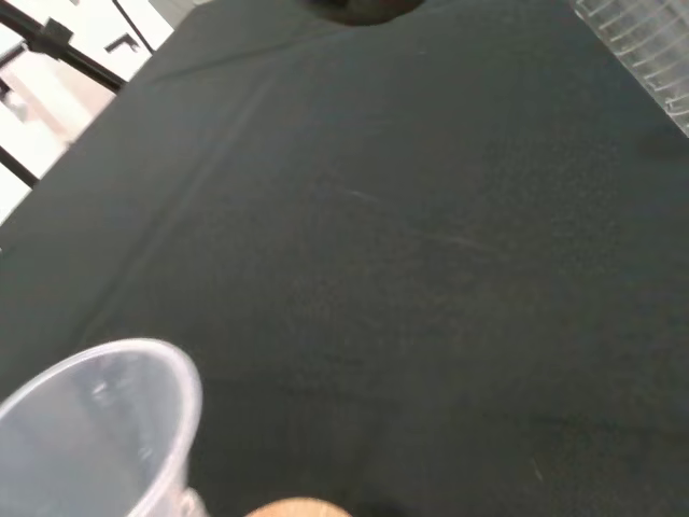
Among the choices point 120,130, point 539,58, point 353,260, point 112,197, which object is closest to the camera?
point 353,260

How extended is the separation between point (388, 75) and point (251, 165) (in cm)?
12.1

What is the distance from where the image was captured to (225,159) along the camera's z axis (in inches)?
20.23

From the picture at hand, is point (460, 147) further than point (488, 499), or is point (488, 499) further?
point (460, 147)

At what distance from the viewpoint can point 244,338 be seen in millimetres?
358

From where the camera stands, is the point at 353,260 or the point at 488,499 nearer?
the point at 488,499

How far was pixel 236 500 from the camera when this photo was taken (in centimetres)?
28.8

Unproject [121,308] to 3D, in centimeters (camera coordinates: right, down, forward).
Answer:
(-14.9, 3.2, 43.5)

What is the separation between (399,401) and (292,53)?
404 mm

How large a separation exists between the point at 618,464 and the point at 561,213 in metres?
0.129

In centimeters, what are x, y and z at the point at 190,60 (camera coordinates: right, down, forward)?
(-16.8, -21.2, 70.5)

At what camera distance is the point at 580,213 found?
311mm

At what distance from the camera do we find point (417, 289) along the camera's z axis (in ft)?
1.066

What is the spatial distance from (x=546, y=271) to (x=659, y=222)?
52 millimetres

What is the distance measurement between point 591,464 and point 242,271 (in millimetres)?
235

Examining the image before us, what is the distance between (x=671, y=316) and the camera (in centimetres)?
25.6

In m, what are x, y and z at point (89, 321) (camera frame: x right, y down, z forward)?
(-0.171, 0.041, 0.441)

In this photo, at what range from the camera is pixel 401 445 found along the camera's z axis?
0.885ft

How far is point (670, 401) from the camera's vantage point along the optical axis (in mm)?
234

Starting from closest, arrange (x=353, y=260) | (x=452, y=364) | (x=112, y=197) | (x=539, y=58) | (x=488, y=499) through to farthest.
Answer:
1. (x=488, y=499)
2. (x=452, y=364)
3. (x=353, y=260)
4. (x=539, y=58)
5. (x=112, y=197)

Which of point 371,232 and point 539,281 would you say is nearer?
point 539,281

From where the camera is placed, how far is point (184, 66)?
0.698 metres

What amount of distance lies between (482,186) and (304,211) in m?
0.118
